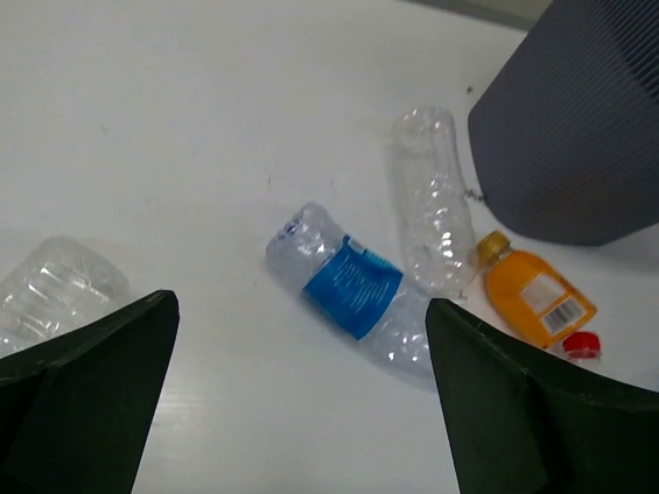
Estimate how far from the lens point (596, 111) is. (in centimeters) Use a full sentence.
The camera sees point (596, 111) at a depth of 37.9 centimeters.

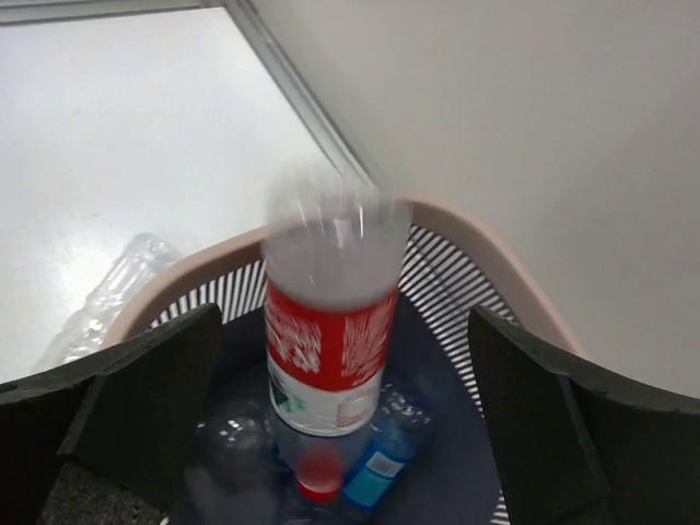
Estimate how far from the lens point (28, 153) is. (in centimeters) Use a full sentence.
The camera sees point (28, 153) at a depth of 50.1 centimeters.

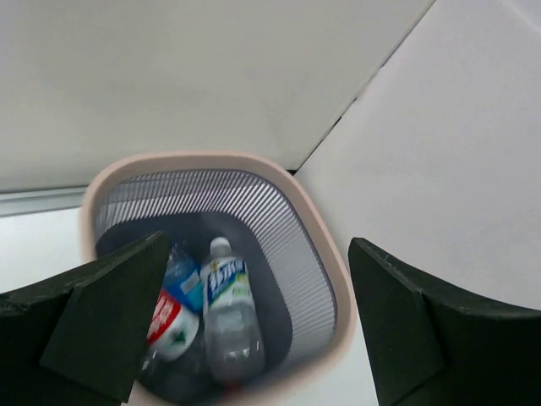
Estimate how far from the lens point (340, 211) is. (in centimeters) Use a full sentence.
The camera sees point (340, 211) at a depth of 82.0 centimeters.

